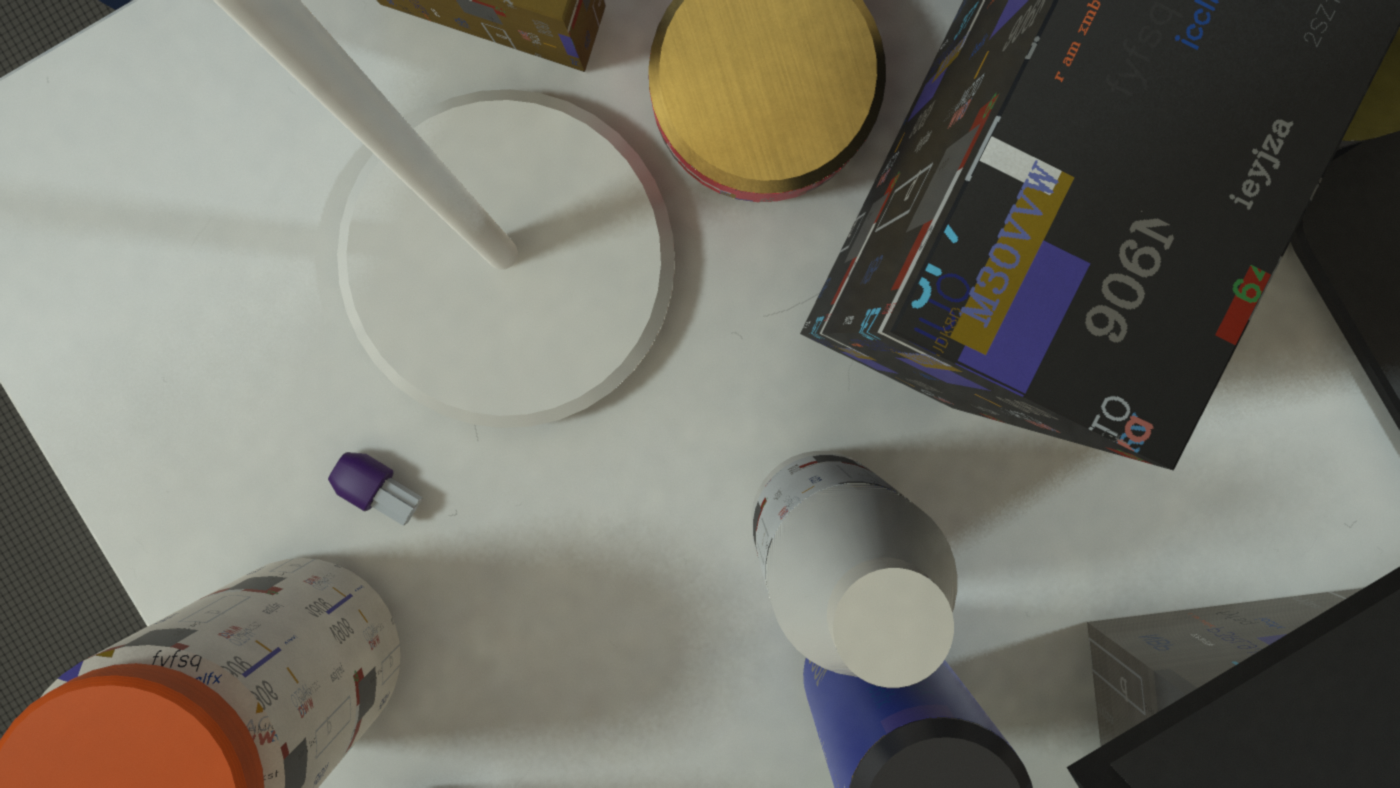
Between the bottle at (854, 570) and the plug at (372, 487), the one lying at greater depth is the plug.
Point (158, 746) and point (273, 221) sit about 8 inches from each other.
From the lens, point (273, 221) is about 17 inches away.
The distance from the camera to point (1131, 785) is 11 inches.
